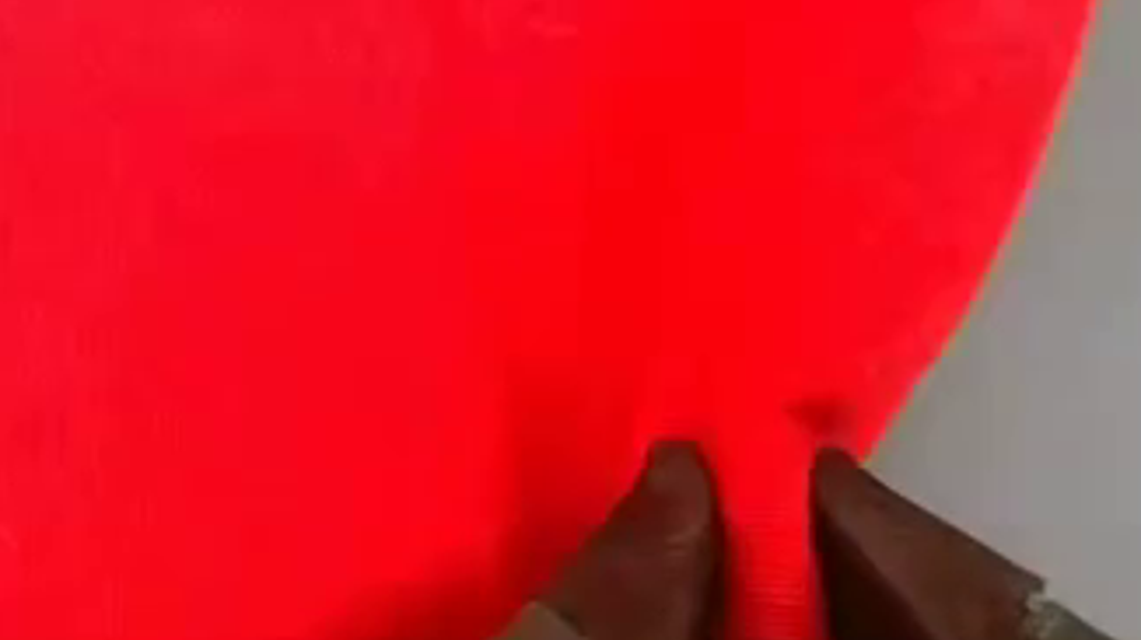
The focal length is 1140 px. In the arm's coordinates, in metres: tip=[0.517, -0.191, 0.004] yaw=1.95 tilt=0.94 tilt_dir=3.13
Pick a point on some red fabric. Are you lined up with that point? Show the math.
Red fabric: at (264, 106)
Going straight down, the gripper lands at: (748, 527)
Error right in the image ≈ -0.049 m
Error up in the image ≈ 0.056 m
Image right, in the arm's axes = (cos(yaw), sin(yaw)) = (cos(1.95), sin(1.95)) = (-0.370, 0.929)
Image up, in the arm's axes = (-sin(yaw), cos(yaw)) = (-0.929, -0.370)
Move = error right · image right + error up · image up = -0.049 · (-0.370, 0.929) + 0.056 · (-0.929, -0.370) = (-0.034, -0.066) m
Goal = tip + move = (0.517, -0.191) + (-0.034, -0.066) = (0.483, -0.257) m
Length of the move = √((-0.034)² + (-0.066)²) = 0.074 m
Lined up (within 0.02 m)? 0.074 ≥ 0.02, so no
